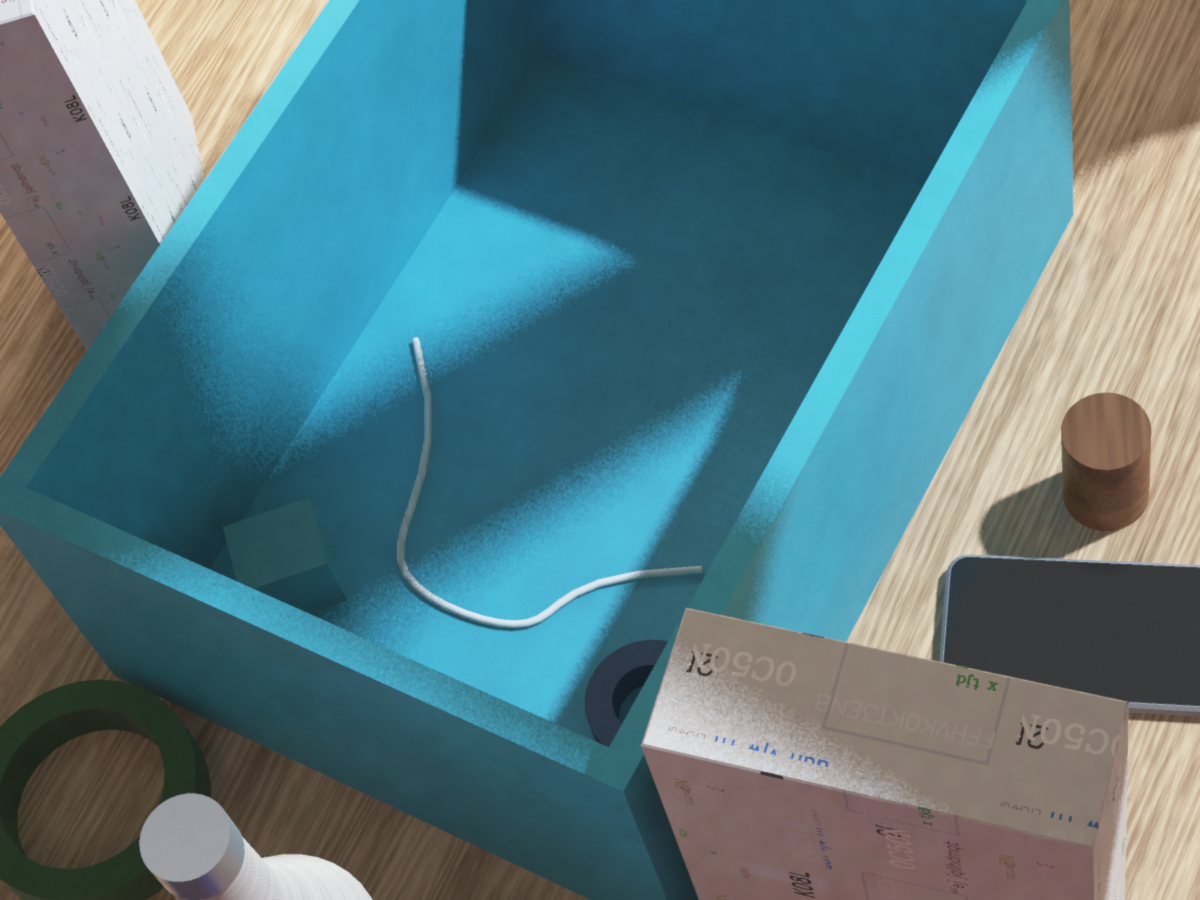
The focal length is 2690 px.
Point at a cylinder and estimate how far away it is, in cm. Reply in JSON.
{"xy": [1106, 461], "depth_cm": 114.7}
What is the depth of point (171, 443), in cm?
118.4
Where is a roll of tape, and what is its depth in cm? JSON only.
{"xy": [66, 724], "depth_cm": 121.5}
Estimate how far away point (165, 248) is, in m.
1.142
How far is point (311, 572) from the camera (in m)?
1.206
